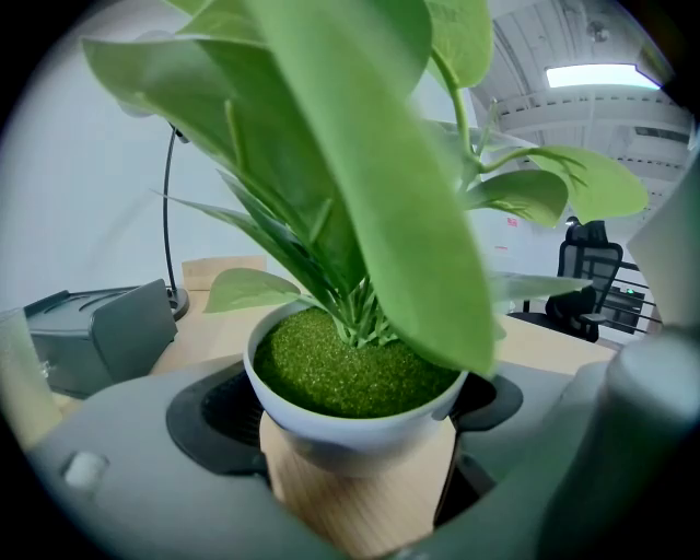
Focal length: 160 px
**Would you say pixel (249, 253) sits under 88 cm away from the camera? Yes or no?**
Yes.

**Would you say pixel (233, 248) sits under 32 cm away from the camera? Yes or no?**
No.

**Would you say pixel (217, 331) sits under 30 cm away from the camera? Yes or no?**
Yes.

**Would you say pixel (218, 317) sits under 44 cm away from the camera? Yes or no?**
Yes.

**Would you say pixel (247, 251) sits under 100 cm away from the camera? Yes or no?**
Yes.

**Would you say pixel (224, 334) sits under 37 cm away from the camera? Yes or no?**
Yes.

